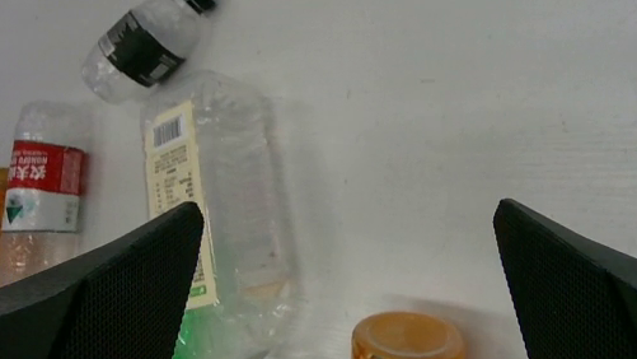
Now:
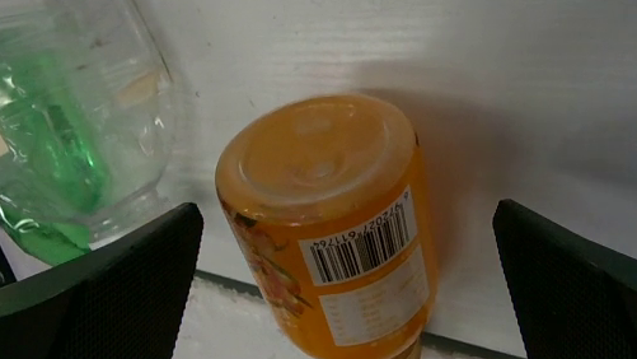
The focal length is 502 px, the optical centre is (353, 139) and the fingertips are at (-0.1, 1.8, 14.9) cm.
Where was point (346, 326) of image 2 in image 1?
out of view
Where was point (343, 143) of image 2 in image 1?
[427, 335]
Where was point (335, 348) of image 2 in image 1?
out of view
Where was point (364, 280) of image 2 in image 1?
out of view
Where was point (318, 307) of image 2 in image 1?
out of view
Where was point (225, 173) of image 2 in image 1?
[363, 335]
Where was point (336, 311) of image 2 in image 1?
out of view
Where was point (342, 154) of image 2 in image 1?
[428, 340]
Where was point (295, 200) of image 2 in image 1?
[408, 355]
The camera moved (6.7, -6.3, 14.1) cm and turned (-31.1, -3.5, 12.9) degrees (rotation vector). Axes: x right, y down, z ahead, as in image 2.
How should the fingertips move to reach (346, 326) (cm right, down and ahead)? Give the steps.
Same point in image 1: out of view, so can't triangulate
Estimated depth ≈ 14.8 cm
Right of the camera = (x − centre x) × depth / focal length = (346 − 353) × 14.8 / 502 = -0.2 cm
Down from the camera = (y − centre y) × depth / focal length = (326 − 139) × 14.8 / 502 = 5.5 cm
From the fingertips = (right, down, depth) − fingertips = (-0.2, 5.5, 14.8) − (-0.1, 1.8, 14.9) = (-0.1, 3.7, -0.1) cm
Would the fingertips close on that exact spot? no
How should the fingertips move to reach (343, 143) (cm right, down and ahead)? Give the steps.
Same point in image 1: (427, 335)
Lens distortion: small
Without the rotation = (427, 335) rotated by (31.1, 3.5, -12.9) degrees = (465, 31)
Parallax in x = 465 − 343 = 122 px
Pixels from centre = 465 − 353 = 112 px
Depth = (focal length × move right − pixels from centre × move ahead) / parallax = (502 × 6.7 − 112 × 14.1) / 122 = (3363.4 − 1579.2) / 122 = 1784.2 / 122 = 14.6 cm
Right of the camera = (x − centre x) × depth / focal length = (343 − 353) × 14.6 / 502 = -0.3 cm
Down from the camera = (y − centre y) × depth / focal length = (143 − 139) × 14.6 / 502 = 0.1 cm
From the fingertips = (right, down, depth) − fingertips = (-0.3, 0.1, 14.6) − (-0.1, 1.8, 14.9) = (-0.2, -1.7, -0.3) cm
Would the fingertips close on that exact spot? maybe
